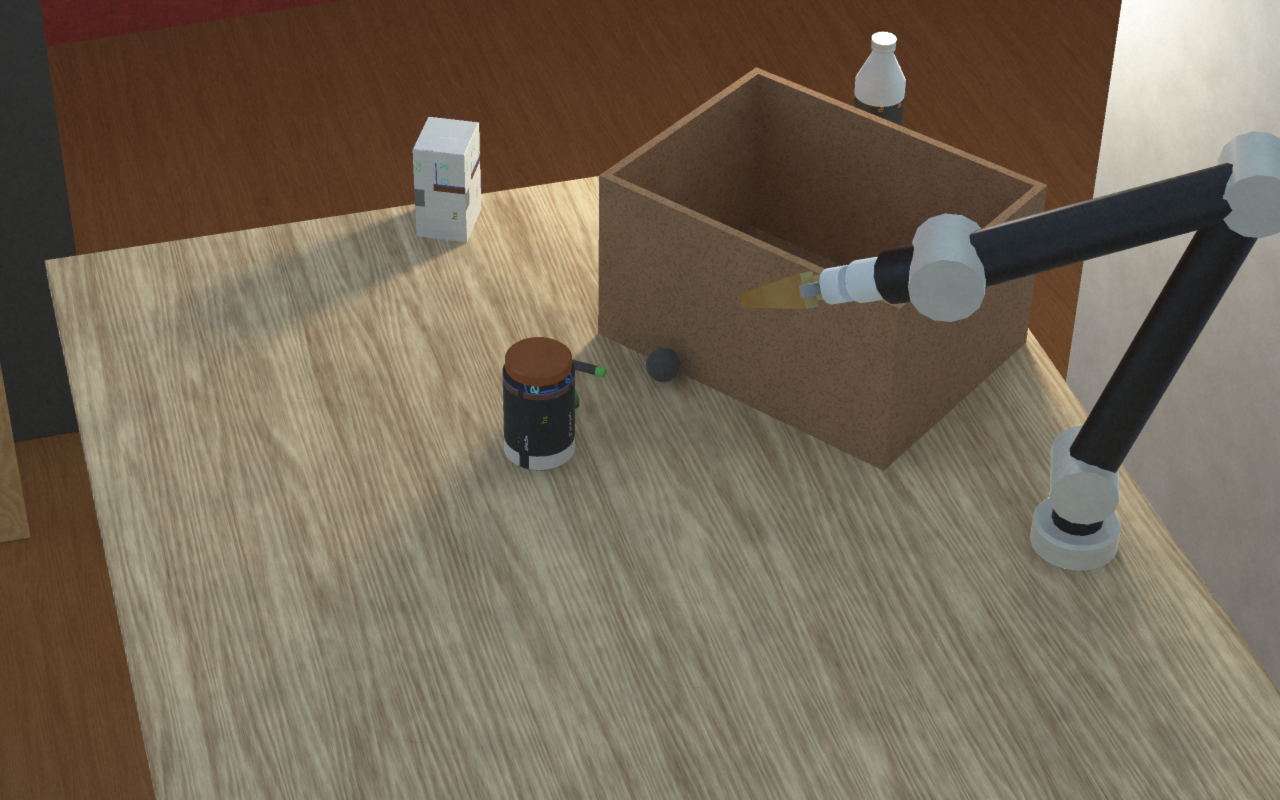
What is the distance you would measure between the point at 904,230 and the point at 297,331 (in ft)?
2.36

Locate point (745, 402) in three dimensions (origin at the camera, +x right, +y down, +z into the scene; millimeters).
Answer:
(119, 3, 2936)

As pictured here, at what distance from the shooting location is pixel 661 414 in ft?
9.58

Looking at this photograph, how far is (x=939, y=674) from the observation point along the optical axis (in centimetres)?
260.0

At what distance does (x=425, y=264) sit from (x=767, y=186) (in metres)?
0.42

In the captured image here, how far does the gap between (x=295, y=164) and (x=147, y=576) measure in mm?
2359

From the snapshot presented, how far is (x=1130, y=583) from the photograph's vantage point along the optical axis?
271.1cm

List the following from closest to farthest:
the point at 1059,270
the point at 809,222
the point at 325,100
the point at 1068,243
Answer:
the point at 1068,243, the point at 809,222, the point at 1059,270, the point at 325,100

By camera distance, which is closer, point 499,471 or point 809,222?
point 499,471

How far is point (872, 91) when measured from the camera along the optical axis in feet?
10.53

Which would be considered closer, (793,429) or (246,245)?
(793,429)

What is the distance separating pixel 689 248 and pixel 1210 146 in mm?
754

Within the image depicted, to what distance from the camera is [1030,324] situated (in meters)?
4.60

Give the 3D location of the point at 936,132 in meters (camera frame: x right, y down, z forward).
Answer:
(0.580, -0.523, 5.088)

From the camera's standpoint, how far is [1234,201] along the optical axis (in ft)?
7.96

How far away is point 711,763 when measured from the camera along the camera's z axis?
2.50 m

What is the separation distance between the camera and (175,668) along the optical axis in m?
2.59
